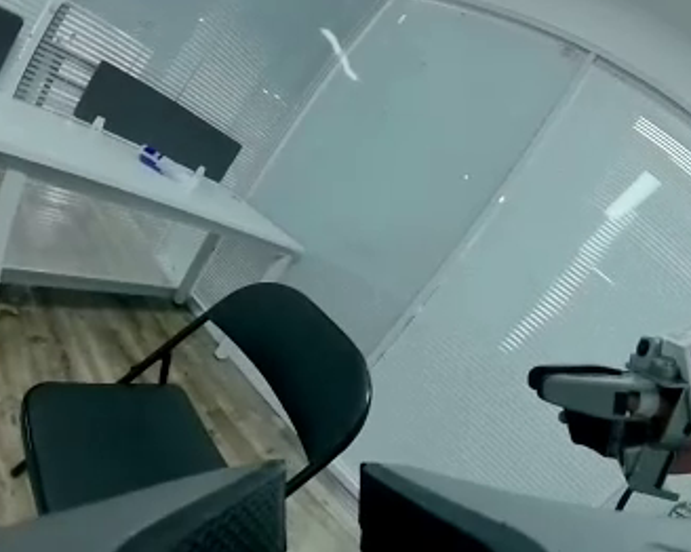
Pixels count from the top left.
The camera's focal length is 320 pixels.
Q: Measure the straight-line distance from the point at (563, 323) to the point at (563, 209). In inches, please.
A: That's roughly 18.1 in.
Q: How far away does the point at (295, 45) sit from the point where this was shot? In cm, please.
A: Estimated at 146.0 cm.
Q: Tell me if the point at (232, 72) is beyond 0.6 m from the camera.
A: Yes
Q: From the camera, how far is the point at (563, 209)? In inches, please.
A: It's roughly 46.6 in from the lens.
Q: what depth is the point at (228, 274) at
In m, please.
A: Around 1.796 m.
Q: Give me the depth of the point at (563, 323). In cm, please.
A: Its depth is about 112.6 cm.
